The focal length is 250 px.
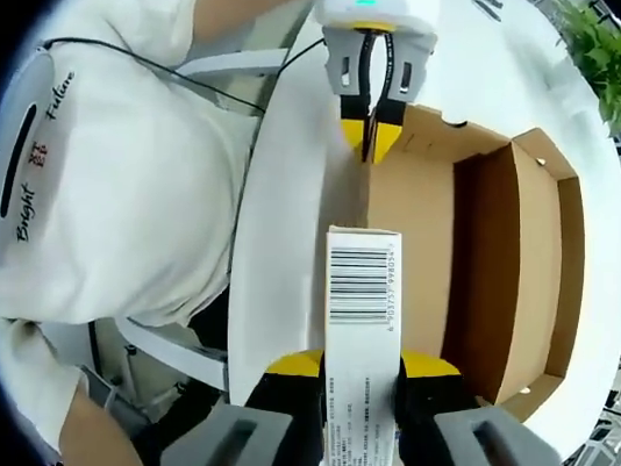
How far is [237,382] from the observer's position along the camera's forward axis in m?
0.234

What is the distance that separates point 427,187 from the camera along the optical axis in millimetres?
264

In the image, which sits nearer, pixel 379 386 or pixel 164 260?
pixel 379 386

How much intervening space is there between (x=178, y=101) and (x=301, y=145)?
0.640ft

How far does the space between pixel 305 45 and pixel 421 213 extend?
304mm

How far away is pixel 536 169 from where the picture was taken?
19.1cm

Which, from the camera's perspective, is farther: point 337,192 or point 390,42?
point 337,192

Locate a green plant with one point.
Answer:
(601, 58)

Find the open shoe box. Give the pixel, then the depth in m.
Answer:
(498,274), 0.192 m

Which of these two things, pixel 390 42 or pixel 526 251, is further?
pixel 526 251

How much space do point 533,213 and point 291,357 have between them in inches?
10.43

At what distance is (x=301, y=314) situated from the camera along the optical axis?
246 millimetres

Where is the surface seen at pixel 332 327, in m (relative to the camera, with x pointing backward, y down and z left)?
(-0.079, 0.032, -0.007)

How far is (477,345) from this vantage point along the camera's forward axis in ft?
0.652

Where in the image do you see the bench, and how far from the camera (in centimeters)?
[507,63], 31.6 centimeters

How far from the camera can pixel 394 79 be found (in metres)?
0.152

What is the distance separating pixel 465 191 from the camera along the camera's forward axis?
0.262 m

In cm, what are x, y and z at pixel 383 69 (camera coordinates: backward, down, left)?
(-29.2, -24.6, -9.5)

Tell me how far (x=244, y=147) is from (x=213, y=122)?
0.232 ft

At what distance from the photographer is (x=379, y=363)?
75mm

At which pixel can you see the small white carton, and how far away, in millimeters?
(359,318), 79 millimeters
